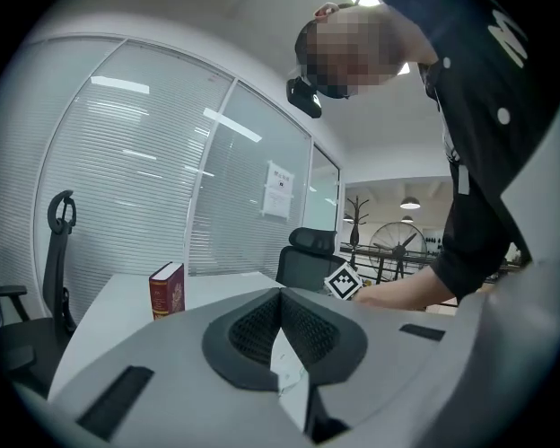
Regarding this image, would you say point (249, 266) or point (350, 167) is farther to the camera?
point (350, 167)

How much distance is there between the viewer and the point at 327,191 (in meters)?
1.85

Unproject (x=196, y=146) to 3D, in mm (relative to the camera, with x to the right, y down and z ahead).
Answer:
(-536, -492, 710)

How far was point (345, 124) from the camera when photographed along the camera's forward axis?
2015 millimetres

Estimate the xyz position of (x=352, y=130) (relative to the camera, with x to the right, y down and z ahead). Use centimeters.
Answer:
(145.2, -187.0, 219.5)

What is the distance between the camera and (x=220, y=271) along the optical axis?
911 millimetres

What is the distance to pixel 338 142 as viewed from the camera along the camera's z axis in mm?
1871

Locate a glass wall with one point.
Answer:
(130, 172)

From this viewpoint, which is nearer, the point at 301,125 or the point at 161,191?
the point at 161,191

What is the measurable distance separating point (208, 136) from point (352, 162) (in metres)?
2.31

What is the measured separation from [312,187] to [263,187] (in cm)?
74.2

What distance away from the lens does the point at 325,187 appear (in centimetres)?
180.8

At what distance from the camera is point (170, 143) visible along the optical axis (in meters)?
0.60

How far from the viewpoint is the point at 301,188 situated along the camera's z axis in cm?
140.1

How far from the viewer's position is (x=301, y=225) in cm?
146.0

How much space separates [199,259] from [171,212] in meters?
0.35

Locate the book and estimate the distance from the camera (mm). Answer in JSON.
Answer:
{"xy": [166, 290], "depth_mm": 258}

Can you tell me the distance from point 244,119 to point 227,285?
1.18 meters
